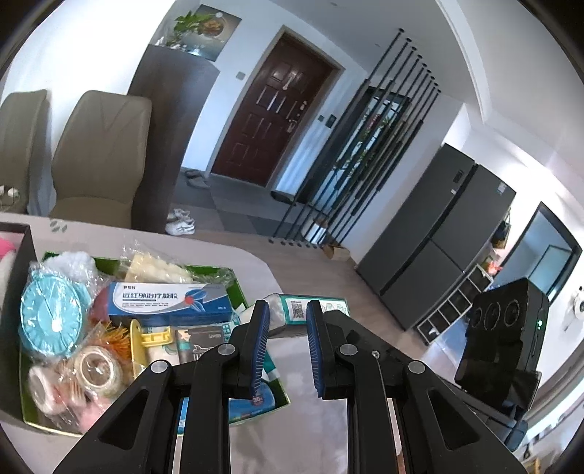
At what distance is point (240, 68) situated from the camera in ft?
5.83

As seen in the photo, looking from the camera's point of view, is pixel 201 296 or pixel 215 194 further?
pixel 215 194

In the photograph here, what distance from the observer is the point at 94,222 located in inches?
25.27

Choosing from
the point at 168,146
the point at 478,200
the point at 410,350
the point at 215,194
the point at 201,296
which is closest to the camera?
the point at 201,296

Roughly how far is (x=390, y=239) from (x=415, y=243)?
28.4 cm

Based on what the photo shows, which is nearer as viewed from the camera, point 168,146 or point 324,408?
point 324,408

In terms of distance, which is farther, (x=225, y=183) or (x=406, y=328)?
(x=225, y=183)

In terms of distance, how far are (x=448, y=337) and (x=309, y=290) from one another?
1.88m

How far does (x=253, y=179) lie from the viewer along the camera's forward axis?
299.9 cm

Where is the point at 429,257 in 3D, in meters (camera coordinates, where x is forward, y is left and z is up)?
(1.795, -1.321, -0.056)

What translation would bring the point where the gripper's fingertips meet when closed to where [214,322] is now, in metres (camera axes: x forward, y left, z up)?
(0.102, 0.079, -0.043)

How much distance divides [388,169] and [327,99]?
4.272 ft

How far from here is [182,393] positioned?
0.06 meters

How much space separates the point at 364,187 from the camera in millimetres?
2151

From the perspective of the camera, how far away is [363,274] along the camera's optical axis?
2356 mm

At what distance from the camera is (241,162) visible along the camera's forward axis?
2739mm

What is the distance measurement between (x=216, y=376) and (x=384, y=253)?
92.58 inches

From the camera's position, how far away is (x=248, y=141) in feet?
8.47

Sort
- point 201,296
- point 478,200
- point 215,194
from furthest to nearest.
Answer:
point 215,194 → point 478,200 → point 201,296

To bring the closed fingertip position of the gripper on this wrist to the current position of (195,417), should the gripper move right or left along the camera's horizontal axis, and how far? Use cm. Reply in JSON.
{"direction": "left", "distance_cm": 2.4}

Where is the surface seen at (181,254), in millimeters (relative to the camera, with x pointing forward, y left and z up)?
(385, 192, -6)

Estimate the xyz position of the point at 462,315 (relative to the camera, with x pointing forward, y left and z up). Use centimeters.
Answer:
(168.4, -174.8, -63.9)

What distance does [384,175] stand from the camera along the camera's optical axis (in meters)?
2.13

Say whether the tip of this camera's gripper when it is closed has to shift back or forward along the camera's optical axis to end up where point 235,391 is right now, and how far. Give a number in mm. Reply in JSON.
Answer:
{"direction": "back", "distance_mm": 68}

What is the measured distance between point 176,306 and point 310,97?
309.9 cm

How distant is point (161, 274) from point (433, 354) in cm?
260.6

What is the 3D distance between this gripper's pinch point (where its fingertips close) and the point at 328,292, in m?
1.80
